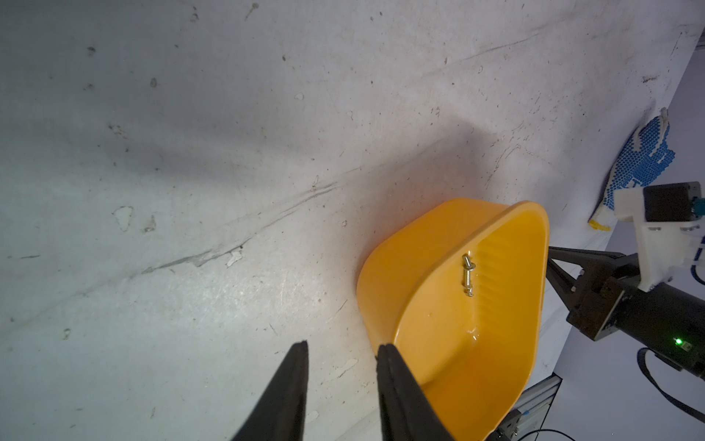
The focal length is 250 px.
Which horizontal and vertical shift centers the end effector on the box @ (x=477, y=362)? Give it in cm. Positive means right and up.
Answer:
[16.1, -19.6]
How much farther forward along the gripper's axis is the box @ (x=477, y=362) than the fingertips? Give it in cm.
Answer:
13.2
